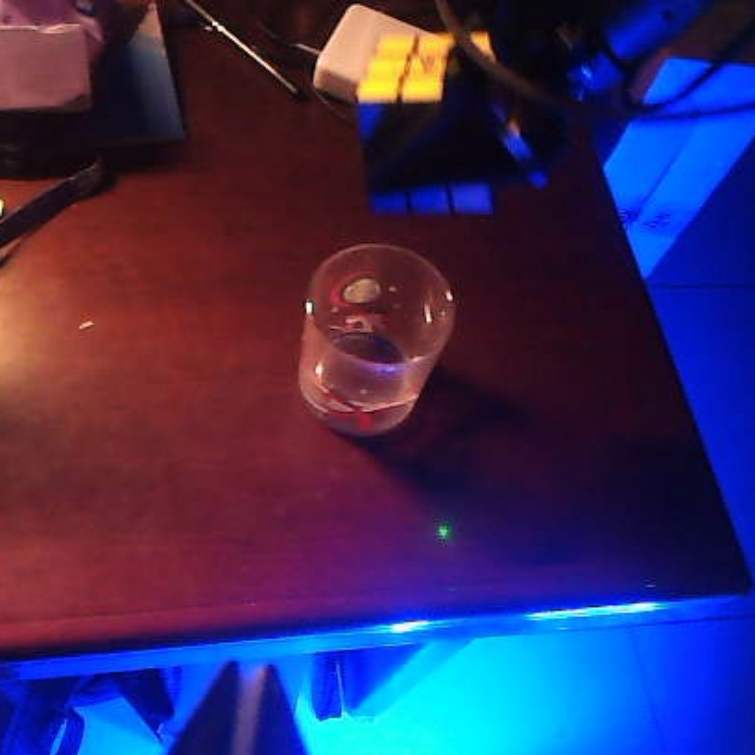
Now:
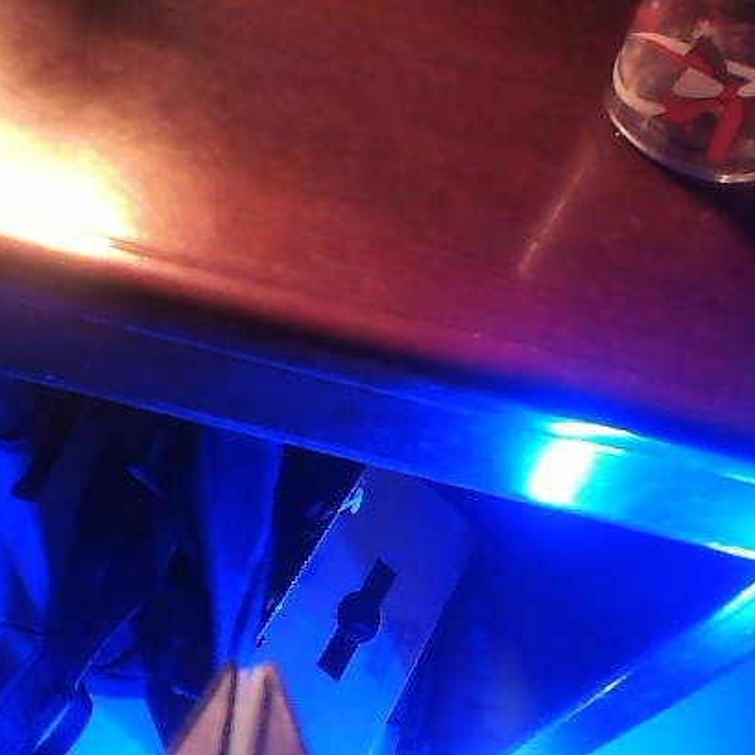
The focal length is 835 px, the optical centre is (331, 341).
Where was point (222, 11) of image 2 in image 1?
[44, 387]
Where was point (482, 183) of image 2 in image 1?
[240, 478]
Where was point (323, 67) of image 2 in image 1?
[122, 413]
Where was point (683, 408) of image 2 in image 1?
[370, 608]
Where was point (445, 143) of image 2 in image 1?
[212, 451]
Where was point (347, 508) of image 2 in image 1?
hidden
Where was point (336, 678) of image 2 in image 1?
hidden
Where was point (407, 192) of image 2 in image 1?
[195, 505]
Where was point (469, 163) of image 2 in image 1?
[229, 464]
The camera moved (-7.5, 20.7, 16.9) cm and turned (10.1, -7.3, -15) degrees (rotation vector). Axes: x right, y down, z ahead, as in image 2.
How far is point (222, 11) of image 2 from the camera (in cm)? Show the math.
In image 1: (44, 387)
Lens distortion: small
Without the rotation = (44, 387) rotated by (-10.1, 7.3, 15) degrees = (133, 470)
Disparity in y = 470 - 11 = 459 px
Pixels from centre = 470 - 341 = 129 px
Depth = (focal length * move down - pixels from centre * move ahead) / disparity = (835 * 20.7 - 129 * 16.9) / 459 = (17284.5 - 2180.1) / 459 = 15104.4 / 459 = 32.9 cm
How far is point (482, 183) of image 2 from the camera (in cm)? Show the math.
In image 1: (240, 478)
Lens distortion: small
Without the rotation = (240, 478) rotated by (-10.1, 7.3, 15) degrees = (291, 616)
Disparity in y = 616 - 183 = 433 px
Pixels from centre = 616 - 341 = 275 px
Depth = (focal length * move down - pixels from centre * move ahead) / disparity = (835 * 20.7 - 275 * 16.9) / 433 = (17284.5 - 4647.5) / 433 = 12637 / 433 = 29.2 cm
